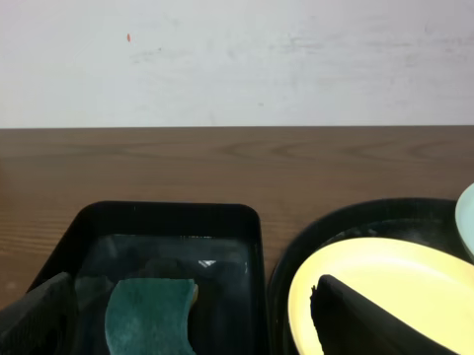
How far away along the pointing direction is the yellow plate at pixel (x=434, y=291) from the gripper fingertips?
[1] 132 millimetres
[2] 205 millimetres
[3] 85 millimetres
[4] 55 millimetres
1
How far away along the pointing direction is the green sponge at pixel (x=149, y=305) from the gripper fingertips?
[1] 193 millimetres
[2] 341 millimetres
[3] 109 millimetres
3
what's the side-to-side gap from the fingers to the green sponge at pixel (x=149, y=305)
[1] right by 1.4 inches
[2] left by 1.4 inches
2
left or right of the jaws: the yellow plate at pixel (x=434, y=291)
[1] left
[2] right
2
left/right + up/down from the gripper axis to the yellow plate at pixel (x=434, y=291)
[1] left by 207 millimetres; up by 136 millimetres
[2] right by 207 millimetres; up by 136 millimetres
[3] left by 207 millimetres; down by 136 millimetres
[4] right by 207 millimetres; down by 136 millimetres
4
